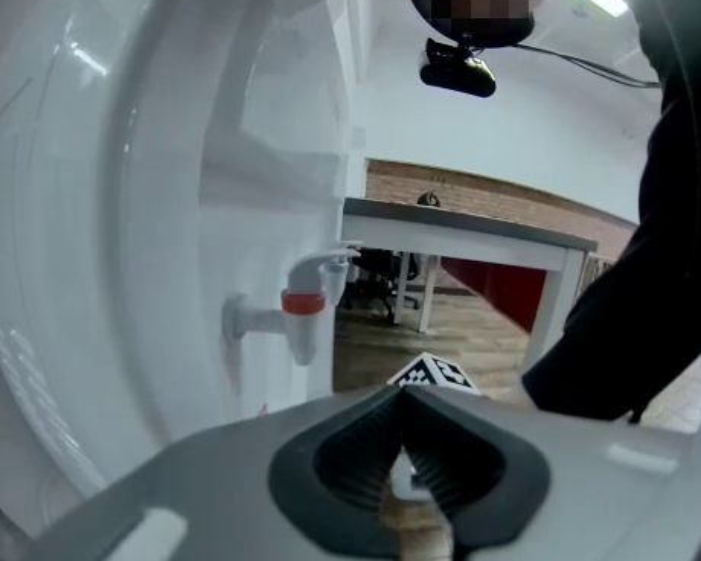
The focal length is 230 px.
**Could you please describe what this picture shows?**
A wide-angle view from a gripper shows a white water dispenser with a red-banded tap on the left, a person's dark sleeve on the right, and a grey-topped table on a wooden floor behind.

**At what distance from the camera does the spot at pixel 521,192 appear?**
6.4 feet

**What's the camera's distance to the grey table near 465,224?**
1.0 feet

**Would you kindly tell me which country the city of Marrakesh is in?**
Marrakesh is in Morocco.

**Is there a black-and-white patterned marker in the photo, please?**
Yes, there is.

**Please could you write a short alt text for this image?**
A gripper's view beside a white dispenser tap, with a table in the background.

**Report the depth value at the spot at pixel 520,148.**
5.7 feet

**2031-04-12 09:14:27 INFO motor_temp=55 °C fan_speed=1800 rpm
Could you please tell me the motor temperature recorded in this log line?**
55 °C

